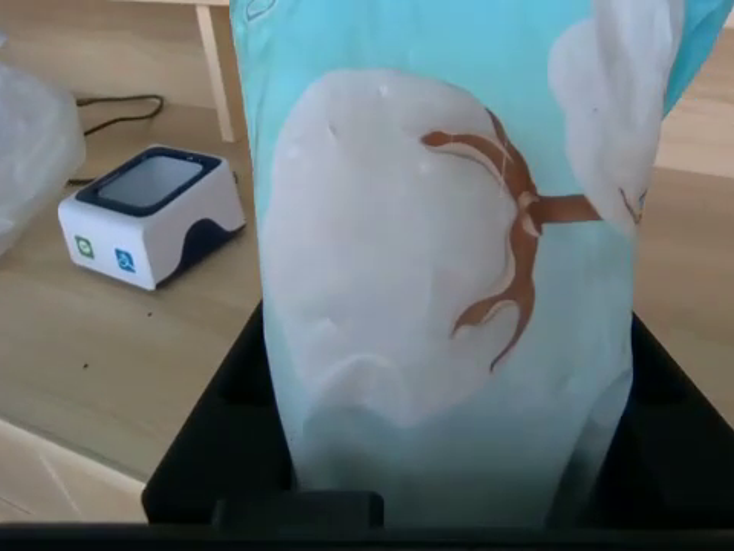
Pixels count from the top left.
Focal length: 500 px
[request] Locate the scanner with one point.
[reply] (x=150, y=207)
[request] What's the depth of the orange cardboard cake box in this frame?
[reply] I'd need a view that shows the orange cardboard cake box, and this one doesn't.
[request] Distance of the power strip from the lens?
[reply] No power strip in view, so I can't say.
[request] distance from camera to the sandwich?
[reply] I don't see any sandwich in this image.
